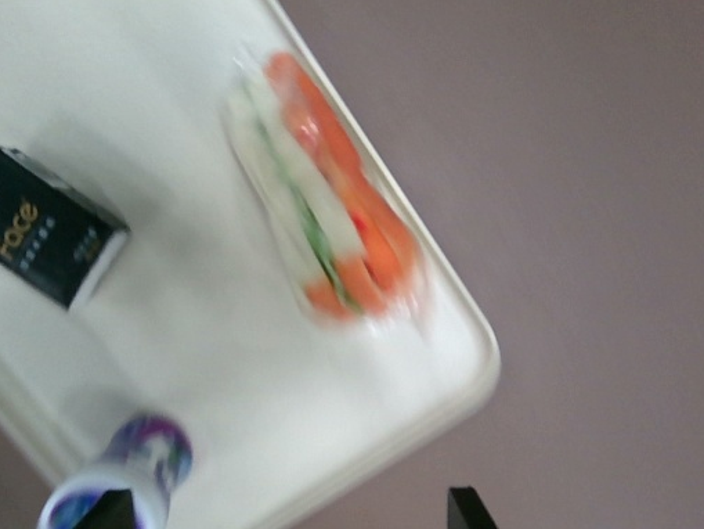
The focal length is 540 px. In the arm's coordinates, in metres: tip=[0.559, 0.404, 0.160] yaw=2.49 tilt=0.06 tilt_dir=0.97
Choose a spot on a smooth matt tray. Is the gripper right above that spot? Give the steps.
Smooth matt tray: pixel (104, 76)
Spot straight below the gripper: (313, 347)
Gap right in the image: about -0.109 m
Gap up in the image: about 0.153 m
Image right, in the arm's axes = (cos(yaw), sin(yaw)) = (cos(2.49), sin(2.49)) = (-0.795, 0.606)
Image up, in the arm's axes = (-sin(yaw), cos(yaw)) = (-0.606, -0.795)
Move = gap right * image right + gap up * image up = -0.109 * (-0.795, 0.606) + 0.153 * (-0.606, -0.795) = (-0.006, -0.188) m
Goal = tip + move = (0.559, 0.404) + (-0.006, -0.188) = (0.553, 0.216) m
Length of the move = sqrt((-0.006)^2 + (-0.188)^2) = 0.188 m
Lined up (within 0.02 m)? 0.188 >= 0.02, so no
